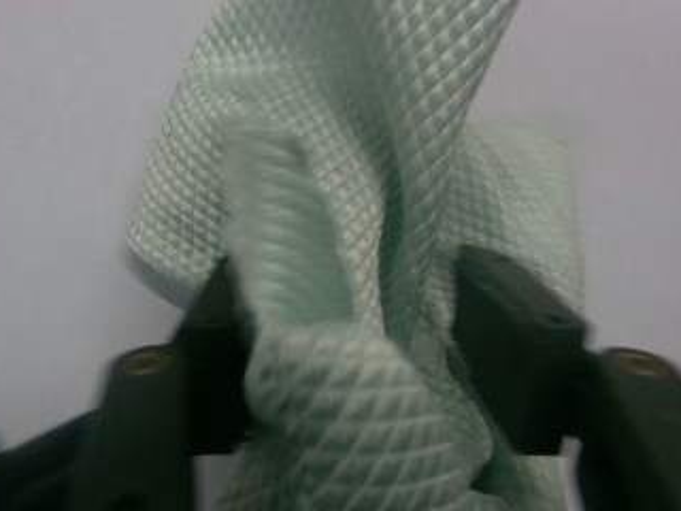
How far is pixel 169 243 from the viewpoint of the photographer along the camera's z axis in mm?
100

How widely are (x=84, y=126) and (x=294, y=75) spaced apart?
7.3cm

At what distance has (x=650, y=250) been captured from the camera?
0.470 feet

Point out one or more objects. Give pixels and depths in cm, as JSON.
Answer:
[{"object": "cloth", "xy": [350, 137], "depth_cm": 9.5}]

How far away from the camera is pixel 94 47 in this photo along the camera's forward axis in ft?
0.49

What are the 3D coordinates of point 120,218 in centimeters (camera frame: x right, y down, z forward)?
(-6.0, -1.0, 12.3)

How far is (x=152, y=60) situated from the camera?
0.489ft

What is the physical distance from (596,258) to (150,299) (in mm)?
126

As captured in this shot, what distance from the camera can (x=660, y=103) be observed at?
0.546ft

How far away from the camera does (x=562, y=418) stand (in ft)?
0.25

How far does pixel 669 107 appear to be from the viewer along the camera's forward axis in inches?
6.54

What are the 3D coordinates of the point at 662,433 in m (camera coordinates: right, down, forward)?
(0.040, 0.022, 0.058)

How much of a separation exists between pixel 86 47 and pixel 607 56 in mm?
184

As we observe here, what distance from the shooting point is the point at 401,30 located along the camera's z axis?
0.08m

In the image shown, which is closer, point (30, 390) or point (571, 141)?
point (30, 390)

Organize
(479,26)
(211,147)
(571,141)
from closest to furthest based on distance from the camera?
(479,26), (211,147), (571,141)

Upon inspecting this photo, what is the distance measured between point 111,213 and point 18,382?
0.158 ft

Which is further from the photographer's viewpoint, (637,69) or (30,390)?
(637,69)
